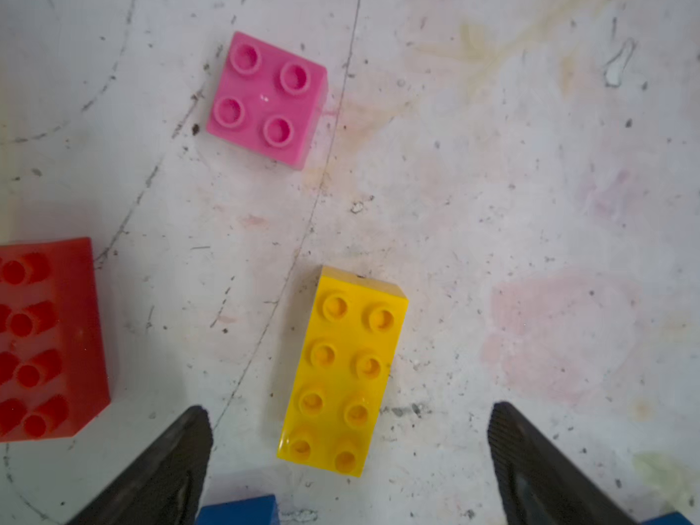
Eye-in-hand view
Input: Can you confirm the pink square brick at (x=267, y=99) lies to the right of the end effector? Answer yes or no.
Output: No
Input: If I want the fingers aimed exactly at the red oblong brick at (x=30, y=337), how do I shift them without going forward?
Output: Roughly 10.4 cm left and 1.1 cm up.
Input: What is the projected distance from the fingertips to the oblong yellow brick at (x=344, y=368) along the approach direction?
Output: 2.2 cm along the approach axis.
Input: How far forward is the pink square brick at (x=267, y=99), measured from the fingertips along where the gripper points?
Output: Something like 5.3 cm.
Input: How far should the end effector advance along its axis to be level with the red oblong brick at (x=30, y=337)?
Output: 2.1 cm forward.
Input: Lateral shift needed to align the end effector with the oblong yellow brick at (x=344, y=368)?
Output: My estimate is 0.2 cm left.
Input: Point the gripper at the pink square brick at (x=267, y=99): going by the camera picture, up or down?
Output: I'd say up.
